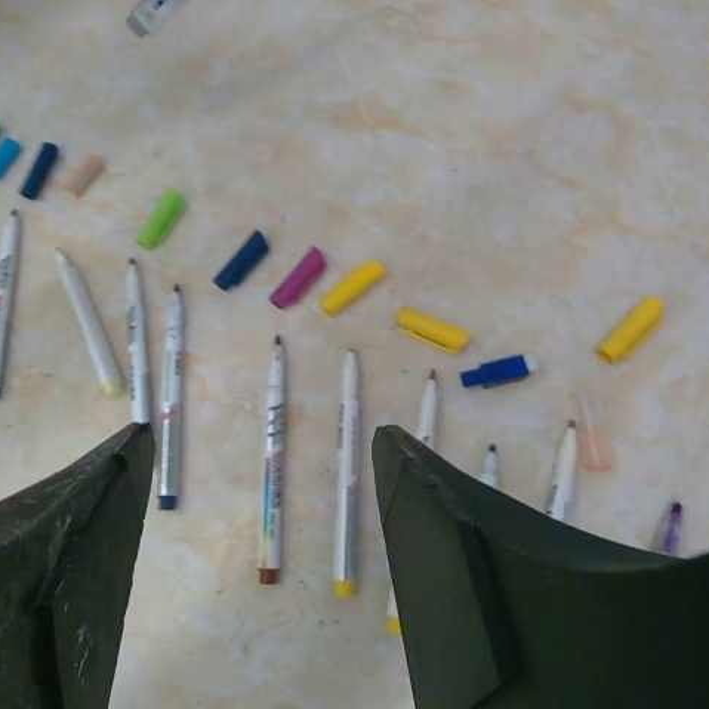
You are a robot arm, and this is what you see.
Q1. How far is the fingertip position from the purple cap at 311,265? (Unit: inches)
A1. The purple cap at 311,265 is 8.3 inches away.

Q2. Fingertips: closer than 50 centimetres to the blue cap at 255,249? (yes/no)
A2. Yes

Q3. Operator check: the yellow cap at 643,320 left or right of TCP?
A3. It's right for the yellow cap at 643,320.

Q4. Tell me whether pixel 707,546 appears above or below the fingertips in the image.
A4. In the image, pixel 707,546 is below the fingertips.

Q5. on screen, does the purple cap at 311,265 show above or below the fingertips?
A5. In the 2D image, the purple cap at 311,265 is above the fingertips.

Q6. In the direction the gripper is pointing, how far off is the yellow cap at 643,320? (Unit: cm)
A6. Roughly 13.0 centimetres.

